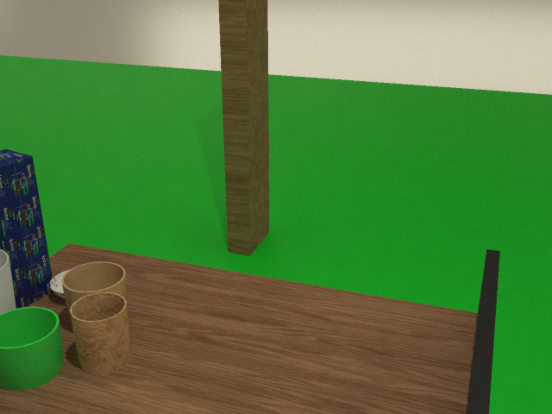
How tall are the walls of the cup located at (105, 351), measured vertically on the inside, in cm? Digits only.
8.6
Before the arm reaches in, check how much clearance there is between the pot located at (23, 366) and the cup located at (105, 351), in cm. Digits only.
1.7
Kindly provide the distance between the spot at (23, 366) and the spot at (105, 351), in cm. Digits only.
10.7
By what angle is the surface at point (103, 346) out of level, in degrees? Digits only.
89
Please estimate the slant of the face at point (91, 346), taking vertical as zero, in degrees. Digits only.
1
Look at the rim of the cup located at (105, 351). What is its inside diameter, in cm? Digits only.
7.2
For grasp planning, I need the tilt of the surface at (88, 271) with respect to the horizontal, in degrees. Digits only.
89
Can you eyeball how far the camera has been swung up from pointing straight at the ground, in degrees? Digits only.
66
